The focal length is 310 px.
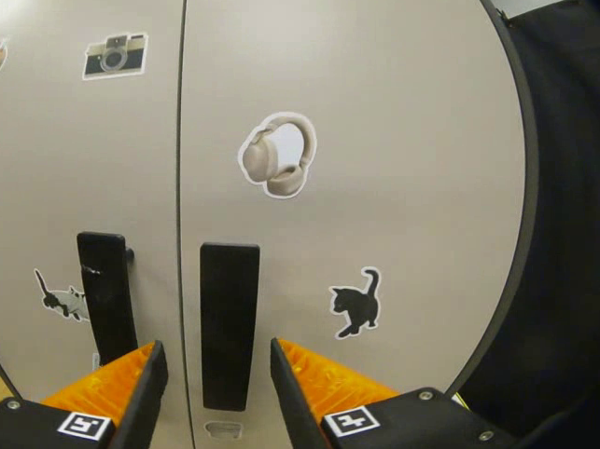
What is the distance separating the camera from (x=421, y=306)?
0.700ft

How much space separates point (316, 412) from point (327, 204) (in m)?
0.13

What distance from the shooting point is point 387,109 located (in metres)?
0.18

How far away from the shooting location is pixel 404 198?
0.628 feet

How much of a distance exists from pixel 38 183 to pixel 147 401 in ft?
0.63

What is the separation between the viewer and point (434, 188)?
19.3cm

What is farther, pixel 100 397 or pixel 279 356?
pixel 279 356

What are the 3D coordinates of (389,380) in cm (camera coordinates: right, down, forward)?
(9.3, 15.8, 23.0)

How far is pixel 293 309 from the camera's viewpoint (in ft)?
0.65

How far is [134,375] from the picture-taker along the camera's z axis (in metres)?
0.10

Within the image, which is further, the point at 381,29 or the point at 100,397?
the point at 381,29

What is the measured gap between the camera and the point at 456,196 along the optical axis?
0.20 m

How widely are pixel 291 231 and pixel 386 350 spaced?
143 mm

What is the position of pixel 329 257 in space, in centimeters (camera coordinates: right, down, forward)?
(2.0, 2.4, 19.3)

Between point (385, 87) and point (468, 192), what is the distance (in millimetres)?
104

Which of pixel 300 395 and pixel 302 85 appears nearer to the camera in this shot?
pixel 300 395

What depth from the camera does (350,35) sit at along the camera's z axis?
6.46 inches

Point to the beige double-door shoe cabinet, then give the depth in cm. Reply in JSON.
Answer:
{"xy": [361, 96], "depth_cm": 17.3}
